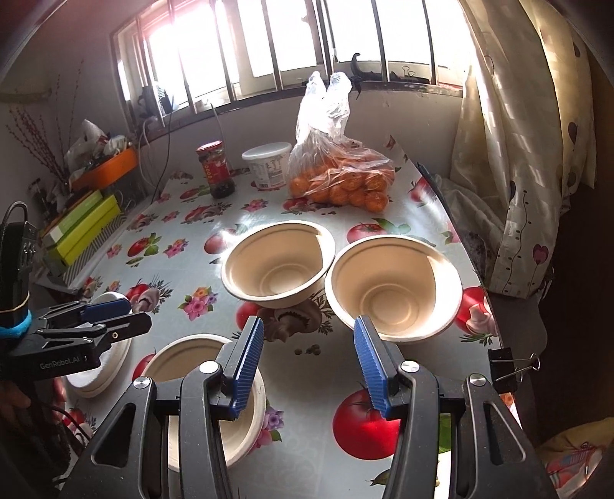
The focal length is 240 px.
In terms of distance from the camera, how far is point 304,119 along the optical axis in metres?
0.376

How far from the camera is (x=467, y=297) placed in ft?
0.757

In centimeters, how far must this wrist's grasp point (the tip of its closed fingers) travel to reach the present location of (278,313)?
14.2

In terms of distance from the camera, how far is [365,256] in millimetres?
253

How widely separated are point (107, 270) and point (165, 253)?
19.0 cm

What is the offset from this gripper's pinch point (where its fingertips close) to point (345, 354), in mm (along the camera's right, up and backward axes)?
(37, -54, -85)

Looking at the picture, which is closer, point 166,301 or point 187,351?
point 187,351

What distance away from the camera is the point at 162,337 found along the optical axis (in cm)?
25.5

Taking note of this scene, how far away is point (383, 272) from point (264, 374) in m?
0.169

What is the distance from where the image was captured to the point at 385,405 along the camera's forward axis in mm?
64

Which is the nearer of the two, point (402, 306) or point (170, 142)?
point (402, 306)

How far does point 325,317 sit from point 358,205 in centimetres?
23.0

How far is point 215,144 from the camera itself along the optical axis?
468 mm

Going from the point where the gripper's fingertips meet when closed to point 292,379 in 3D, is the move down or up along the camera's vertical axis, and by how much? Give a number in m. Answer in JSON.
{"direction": "down", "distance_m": 0.076}

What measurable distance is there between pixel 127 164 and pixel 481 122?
3.500ft

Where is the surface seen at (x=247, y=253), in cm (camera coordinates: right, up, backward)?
(-7.6, 0.9, -29.8)

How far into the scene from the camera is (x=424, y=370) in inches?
2.92

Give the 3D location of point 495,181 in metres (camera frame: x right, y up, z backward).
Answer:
(0.452, 0.190, -0.407)

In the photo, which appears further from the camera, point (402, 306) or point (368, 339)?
point (402, 306)

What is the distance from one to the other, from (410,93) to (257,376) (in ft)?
2.216

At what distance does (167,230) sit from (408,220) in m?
0.498

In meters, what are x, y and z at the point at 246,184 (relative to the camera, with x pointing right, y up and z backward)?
(-0.158, 0.201, -0.584)

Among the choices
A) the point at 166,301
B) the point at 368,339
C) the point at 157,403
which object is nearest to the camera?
the point at 157,403

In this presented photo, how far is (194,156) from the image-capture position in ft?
2.145

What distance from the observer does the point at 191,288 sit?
0.316 metres

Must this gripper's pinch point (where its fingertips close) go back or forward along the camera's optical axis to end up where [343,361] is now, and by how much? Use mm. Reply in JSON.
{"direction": "forward", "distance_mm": 79}

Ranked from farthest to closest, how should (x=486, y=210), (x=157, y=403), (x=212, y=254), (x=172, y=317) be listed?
(x=486, y=210), (x=212, y=254), (x=172, y=317), (x=157, y=403)
